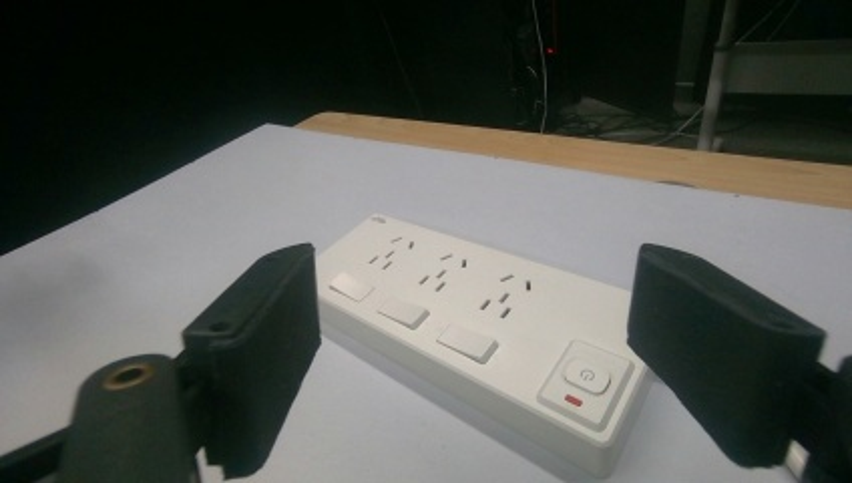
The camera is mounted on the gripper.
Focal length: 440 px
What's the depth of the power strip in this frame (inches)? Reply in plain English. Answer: About 8.8 inches from the camera.
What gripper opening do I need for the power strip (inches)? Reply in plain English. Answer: The power strip: about 3.5 inches.
